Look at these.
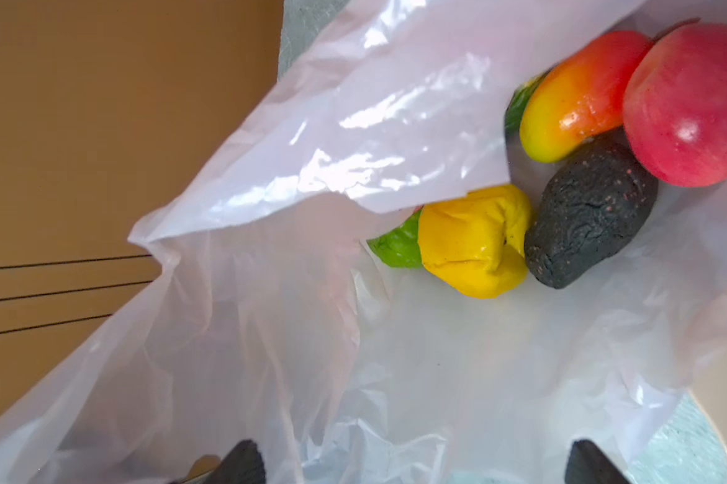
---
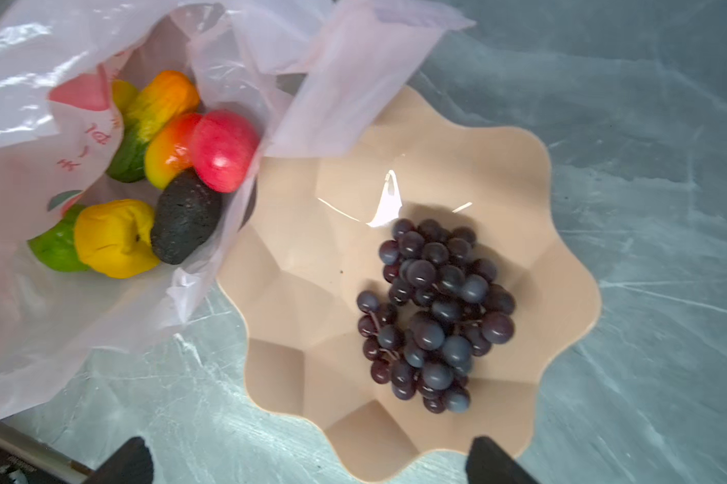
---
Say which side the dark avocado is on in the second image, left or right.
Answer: Left
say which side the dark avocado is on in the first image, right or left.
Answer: Right
